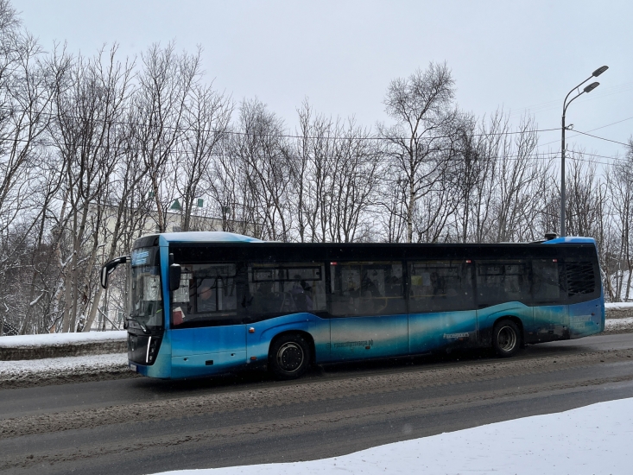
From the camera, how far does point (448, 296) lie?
13.4m

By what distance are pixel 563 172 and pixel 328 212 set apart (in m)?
11.0

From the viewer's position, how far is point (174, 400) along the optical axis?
9.38 metres

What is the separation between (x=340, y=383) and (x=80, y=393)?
4.85m

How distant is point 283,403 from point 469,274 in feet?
21.7

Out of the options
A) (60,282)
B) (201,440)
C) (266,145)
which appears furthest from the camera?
(266,145)

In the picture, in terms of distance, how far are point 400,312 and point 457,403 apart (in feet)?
13.1

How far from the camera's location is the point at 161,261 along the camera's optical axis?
10375 millimetres

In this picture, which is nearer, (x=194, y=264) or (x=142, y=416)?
(x=142, y=416)

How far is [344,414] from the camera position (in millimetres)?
8250

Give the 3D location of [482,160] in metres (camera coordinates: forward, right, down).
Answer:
(30.72, 9.32, -4.34)

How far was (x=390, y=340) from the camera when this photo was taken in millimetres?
12477

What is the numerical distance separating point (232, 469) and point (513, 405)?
17.0ft

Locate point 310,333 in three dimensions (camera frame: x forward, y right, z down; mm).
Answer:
(11625, -129, 2048)

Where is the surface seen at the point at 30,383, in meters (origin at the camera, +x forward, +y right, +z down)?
(11.13, -5.82, 2.98)

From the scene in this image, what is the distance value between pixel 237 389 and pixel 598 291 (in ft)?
35.3

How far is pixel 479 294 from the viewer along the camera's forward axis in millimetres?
13797

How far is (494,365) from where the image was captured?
41.3 ft

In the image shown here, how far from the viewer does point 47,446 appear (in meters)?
6.74

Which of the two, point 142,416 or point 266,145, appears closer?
point 142,416

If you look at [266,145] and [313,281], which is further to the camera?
[266,145]

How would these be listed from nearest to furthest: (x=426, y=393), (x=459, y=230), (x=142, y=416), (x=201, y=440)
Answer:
(x=201, y=440)
(x=142, y=416)
(x=426, y=393)
(x=459, y=230)

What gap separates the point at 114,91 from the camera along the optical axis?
20.9m
